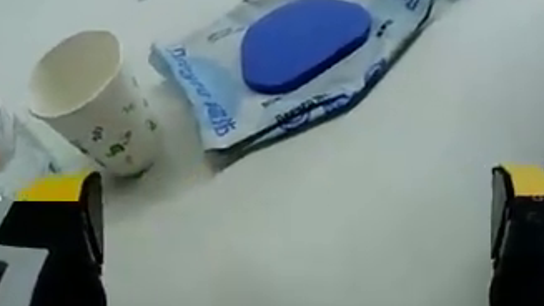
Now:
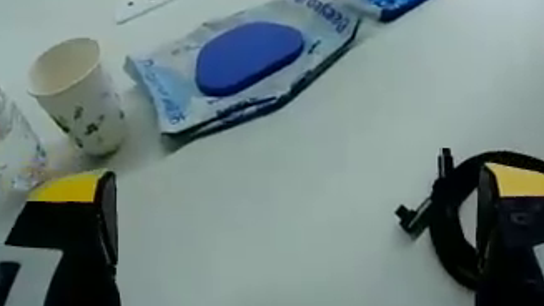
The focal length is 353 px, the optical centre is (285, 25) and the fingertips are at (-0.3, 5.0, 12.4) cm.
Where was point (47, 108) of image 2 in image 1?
[58, 130]
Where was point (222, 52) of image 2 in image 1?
[271, 37]
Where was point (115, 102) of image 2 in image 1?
[143, 112]
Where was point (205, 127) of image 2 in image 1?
[262, 137]
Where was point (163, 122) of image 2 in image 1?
[208, 133]
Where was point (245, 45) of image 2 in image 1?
[300, 27]
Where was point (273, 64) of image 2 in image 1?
[339, 50]
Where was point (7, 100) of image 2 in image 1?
[6, 116]
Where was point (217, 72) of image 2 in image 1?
[268, 63]
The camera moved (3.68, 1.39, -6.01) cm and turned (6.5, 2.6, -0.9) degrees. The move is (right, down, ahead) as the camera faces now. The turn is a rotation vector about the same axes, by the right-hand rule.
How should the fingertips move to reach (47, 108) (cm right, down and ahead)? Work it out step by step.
Same point in image 1: (58, 130)
Lens distortion: large, but it mostly cancels out here
Without the rotation = (58, 130) rotated by (-6.5, -2.6, 0.9) degrees = (22, 175)
Disparity in y = 175 - 108 = 67 px
Pixels from centre = 175 - 25 = 150 px
Depth = (focal length * move down - pixels from centre * move ahead) / disparity = (353 * 1.39 - 150 * (-6.01)) / 67 = (490.67 - (-901.5)) / 67 = 1392.17 / 67 = 20.8 cm
Right of the camera: about -17.3 cm
Down from the camera: about 6.0 cm
From the fingertips = (right, down, depth) - fingertips = (-17.3, 6.0, 20.8) - (-0.3, 5.0, 12.4) = (-17.0, 1.0, 8.4) cm
If I closed now, would that point be between the fingertips? no
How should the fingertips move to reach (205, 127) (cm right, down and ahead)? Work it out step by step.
Same point in image 1: (262, 137)
Lens distortion: small
Without the rotation = (262, 137) rotated by (-6.5, -2.6, 0.9) degrees = (242, 183)
Disparity in y = 183 - 127 = 56 px
Pixels from centre = 183 - 25 = 158 px
Depth = (focal length * move down - pixels from centre * move ahead) / disparity = (353 * 1.39 - 158 * (-6.01)) / 56 = (490.67 - (-949.58)) / 56 = 1440.25 / 56 = 25.7 cm
Right of the camera: about -6.1 cm
Down from the camera: about 7.7 cm
From the fingertips = (right, down, depth) - fingertips = (-6.1, 7.7, 25.7) - (-0.3, 5.0, 12.4) = (-5.8, 2.7, 13.3) cm
If I closed now, would that point be between the fingertips? no
